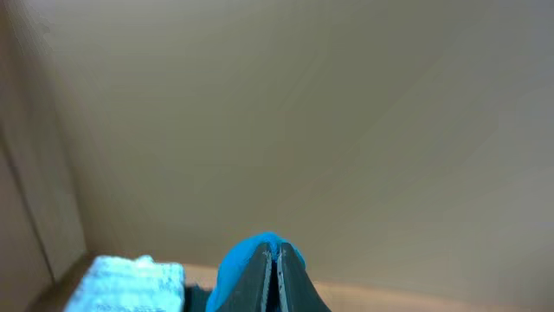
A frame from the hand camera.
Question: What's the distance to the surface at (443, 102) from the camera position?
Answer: ~51.7 centimeters.

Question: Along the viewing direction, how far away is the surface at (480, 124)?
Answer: ~52.7 centimeters.

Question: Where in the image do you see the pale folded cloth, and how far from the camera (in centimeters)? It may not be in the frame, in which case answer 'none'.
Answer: (130, 282), 58.3 centimeters

